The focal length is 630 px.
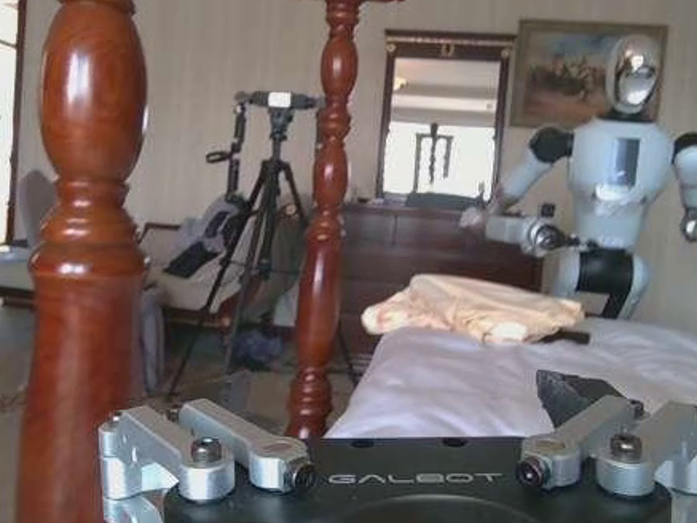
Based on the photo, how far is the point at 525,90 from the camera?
3.513 metres

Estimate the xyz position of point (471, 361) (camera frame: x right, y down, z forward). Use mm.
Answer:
(217, 175, 1111)

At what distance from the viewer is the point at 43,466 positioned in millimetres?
488

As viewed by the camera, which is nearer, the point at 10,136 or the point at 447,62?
the point at 447,62

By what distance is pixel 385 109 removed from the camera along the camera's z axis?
11.854ft

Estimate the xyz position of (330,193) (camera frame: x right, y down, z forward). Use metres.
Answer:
(-0.037, -0.147, 1.359)

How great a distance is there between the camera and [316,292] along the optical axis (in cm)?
137.5

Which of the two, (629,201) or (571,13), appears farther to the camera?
(571,13)

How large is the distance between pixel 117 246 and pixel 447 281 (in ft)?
3.669

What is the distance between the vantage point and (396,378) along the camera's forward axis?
0.957 m

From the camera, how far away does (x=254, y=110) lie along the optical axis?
3.810m

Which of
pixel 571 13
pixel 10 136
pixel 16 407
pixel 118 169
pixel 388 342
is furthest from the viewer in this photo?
pixel 10 136

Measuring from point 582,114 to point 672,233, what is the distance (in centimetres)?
83.9

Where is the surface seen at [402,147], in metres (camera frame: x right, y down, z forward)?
(0.316, -0.663, 3.623)

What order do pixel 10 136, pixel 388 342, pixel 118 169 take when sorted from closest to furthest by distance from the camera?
pixel 118 169 → pixel 388 342 → pixel 10 136

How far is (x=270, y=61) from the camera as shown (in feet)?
12.342

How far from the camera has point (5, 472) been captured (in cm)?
189.2

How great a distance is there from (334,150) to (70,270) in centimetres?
92.2

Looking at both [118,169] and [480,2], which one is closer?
[118,169]

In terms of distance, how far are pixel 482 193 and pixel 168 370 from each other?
6.440ft

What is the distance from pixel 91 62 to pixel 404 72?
330.2cm

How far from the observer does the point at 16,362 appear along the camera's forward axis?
2.945 meters

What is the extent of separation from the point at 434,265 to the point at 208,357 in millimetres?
1257
